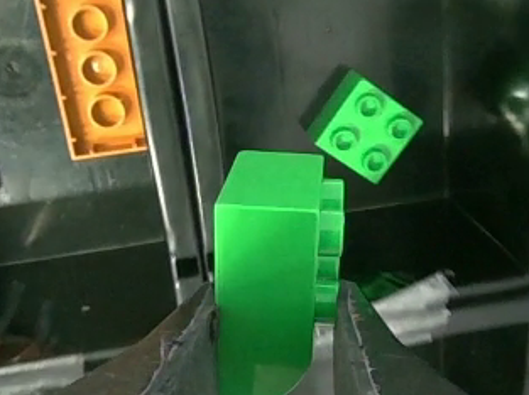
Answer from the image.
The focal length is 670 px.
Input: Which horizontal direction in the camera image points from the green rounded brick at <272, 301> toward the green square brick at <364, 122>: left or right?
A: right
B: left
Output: A
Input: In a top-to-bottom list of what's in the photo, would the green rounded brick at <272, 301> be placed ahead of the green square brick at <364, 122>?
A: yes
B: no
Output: B
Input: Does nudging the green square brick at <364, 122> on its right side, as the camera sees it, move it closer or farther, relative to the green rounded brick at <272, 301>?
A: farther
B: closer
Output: B
